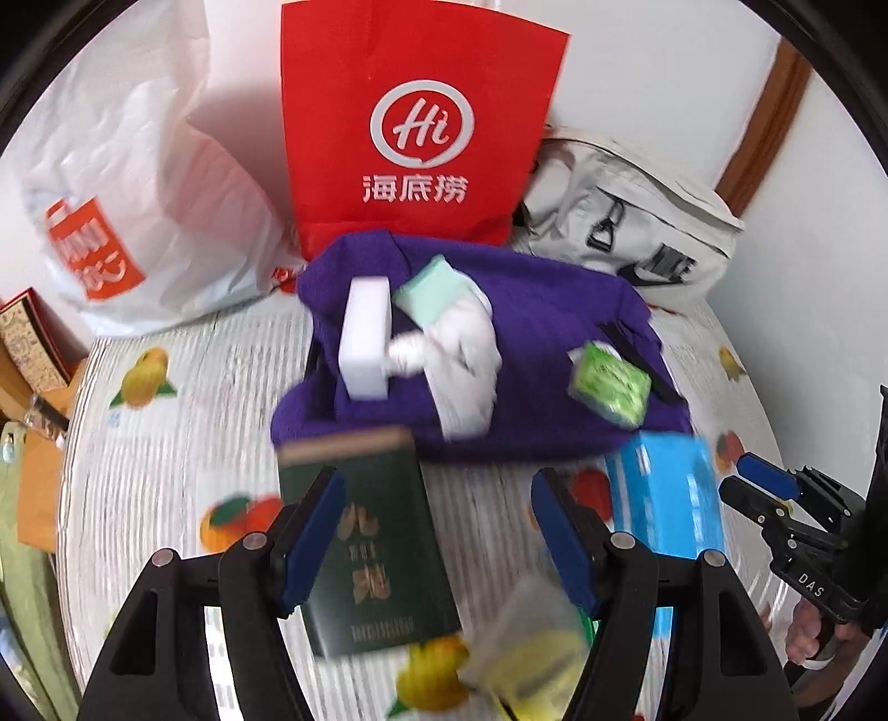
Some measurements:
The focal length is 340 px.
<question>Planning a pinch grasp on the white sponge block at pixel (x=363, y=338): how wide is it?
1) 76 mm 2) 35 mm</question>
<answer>2) 35 mm</answer>
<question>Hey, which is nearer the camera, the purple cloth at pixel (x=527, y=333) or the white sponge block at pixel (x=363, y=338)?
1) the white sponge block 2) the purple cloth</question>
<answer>1) the white sponge block</answer>
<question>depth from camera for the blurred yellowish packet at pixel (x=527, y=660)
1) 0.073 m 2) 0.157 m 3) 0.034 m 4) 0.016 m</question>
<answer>2) 0.157 m</answer>
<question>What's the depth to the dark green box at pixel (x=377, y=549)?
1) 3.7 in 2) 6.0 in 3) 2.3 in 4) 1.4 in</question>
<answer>2) 6.0 in</answer>
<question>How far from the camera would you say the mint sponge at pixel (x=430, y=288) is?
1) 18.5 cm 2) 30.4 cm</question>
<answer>2) 30.4 cm</answer>
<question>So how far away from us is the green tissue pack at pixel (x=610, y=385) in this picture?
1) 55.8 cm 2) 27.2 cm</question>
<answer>2) 27.2 cm</answer>
